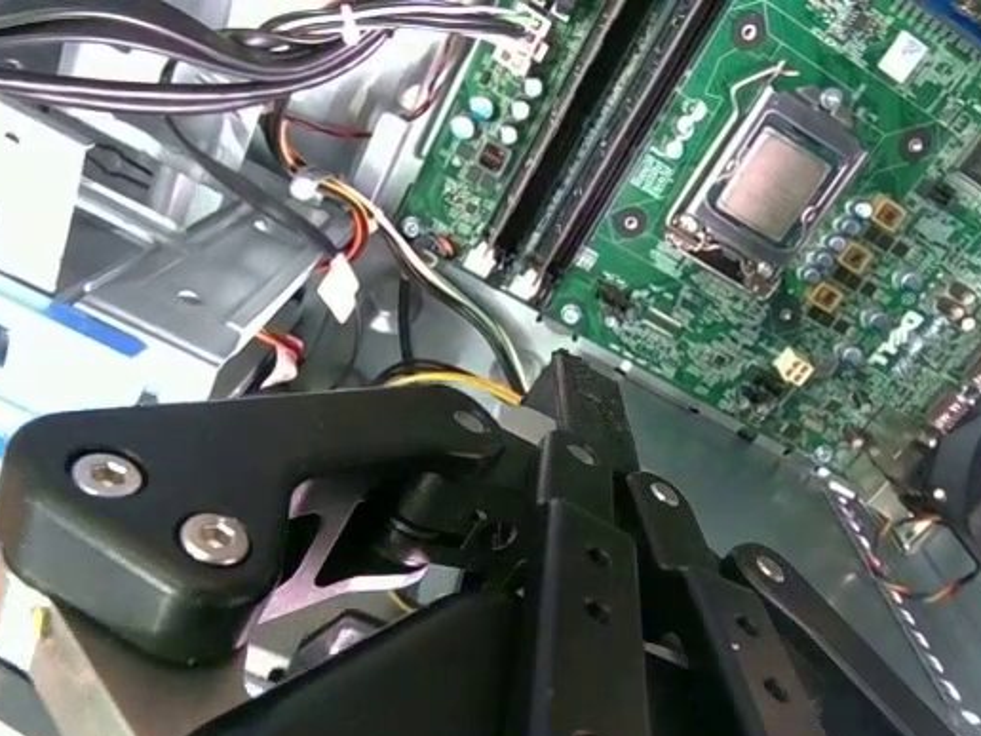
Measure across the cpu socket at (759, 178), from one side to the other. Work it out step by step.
Physical size ~ 4.8 cm
Opposite edges: (713, 145), (816, 219)
Size in pixels = sqrt((816 - 713)**2 + (219 - 145)**2) = 127 px
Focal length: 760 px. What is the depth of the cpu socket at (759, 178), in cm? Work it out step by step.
Distance from the camera = focal length * physical size / size in pixels = 760 * 4.8 / 127 = 28.7 cm
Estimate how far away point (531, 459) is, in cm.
12.7
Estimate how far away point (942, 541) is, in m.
0.288
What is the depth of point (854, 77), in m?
0.263
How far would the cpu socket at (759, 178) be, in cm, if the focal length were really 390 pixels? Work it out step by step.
Distance from the camera = focal length * physical size / size in pixels = 390 * 4.8 / 127 = 14.7 cm
